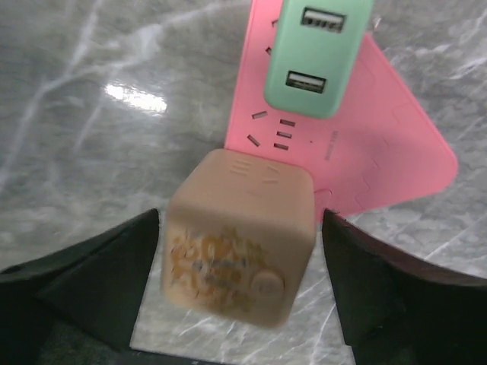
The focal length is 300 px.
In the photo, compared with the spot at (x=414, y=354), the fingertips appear higher.
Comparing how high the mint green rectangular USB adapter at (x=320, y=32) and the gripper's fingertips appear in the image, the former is higher.
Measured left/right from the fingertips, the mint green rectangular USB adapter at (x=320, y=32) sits 2.6 centimeters to the right.
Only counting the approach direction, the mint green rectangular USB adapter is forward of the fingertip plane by 0.9 centimeters.
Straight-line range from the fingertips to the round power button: 4.3 centimeters.
